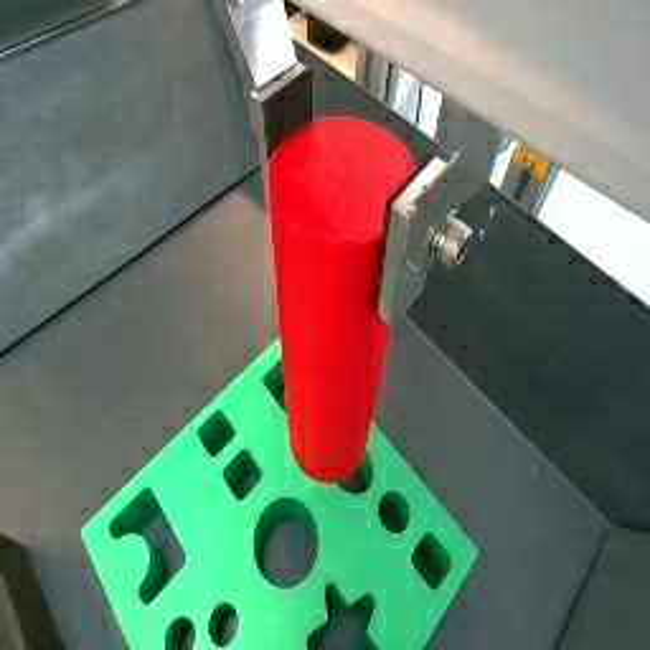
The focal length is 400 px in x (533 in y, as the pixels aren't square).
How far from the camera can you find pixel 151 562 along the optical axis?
1.039ft

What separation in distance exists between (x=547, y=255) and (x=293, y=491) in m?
0.27

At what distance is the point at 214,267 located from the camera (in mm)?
511

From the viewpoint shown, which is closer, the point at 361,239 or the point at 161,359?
the point at 361,239

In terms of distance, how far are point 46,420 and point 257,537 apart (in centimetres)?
25.5

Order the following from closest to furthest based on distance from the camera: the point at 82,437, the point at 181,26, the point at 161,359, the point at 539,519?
the point at 539,519
the point at 82,437
the point at 161,359
the point at 181,26

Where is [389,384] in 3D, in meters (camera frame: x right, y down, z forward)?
(0.081, 0.050, 0.444)

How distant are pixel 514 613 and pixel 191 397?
0.35 m

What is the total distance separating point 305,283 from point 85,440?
37.5 centimetres

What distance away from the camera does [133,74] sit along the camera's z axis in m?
0.48

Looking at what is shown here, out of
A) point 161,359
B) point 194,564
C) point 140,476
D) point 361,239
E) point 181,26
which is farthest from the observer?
point 181,26

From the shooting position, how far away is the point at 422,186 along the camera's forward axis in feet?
0.36

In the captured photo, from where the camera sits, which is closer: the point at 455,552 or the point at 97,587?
the point at 455,552

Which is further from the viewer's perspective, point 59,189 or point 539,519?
point 59,189

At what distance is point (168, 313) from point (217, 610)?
268 mm

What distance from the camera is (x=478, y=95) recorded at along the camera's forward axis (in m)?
0.07

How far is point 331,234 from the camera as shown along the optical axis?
0.12 m

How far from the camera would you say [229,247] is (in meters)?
0.53

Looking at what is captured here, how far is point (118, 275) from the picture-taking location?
503 millimetres

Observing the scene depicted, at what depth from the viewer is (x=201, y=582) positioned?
30.7 cm

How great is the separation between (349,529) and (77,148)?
17.64 inches

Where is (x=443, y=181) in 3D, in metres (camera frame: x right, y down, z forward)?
(0.033, -0.028, 0.104)

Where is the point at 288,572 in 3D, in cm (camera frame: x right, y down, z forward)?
(-2.7, 16.8, 35.6)
